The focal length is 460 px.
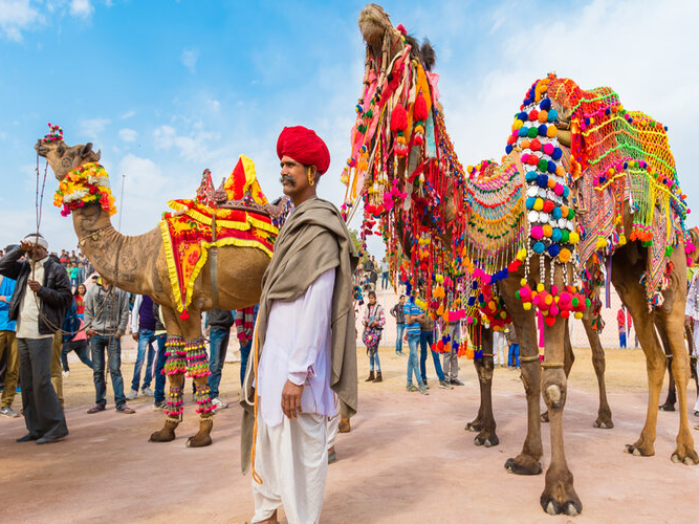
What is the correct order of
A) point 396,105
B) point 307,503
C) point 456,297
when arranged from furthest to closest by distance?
point 456,297 → point 396,105 → point 307,503

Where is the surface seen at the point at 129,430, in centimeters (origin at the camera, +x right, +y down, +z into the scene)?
(-272, 208, 578)

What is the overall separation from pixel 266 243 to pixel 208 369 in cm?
157

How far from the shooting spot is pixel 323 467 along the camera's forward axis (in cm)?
247

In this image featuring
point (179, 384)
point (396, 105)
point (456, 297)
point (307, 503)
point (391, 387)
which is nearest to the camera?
point (307, 503)

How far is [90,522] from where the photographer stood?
3.01 metres

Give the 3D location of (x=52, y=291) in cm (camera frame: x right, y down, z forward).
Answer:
(-339, 34, 537)

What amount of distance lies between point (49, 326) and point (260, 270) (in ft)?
7.86

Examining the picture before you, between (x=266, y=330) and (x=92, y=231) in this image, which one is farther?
(x=92, y=231)

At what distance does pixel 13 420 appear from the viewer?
21.1ft

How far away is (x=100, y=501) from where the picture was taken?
3378mm

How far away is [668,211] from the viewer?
4.45m

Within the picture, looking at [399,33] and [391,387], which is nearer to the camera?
[399,33]

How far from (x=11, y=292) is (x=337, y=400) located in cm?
613

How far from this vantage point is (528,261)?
142 inches

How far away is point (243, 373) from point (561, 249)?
5822 mm

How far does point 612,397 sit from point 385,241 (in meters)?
5.86

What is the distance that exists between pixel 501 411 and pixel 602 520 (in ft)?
11.3

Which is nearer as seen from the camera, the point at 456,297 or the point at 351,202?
the point at 351,202

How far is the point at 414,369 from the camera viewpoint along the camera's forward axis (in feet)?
27.8

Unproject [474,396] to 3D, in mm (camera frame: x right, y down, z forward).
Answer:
(2098, 2261, 7677)

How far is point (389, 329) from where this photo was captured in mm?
20036

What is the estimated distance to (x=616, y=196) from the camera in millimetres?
4015
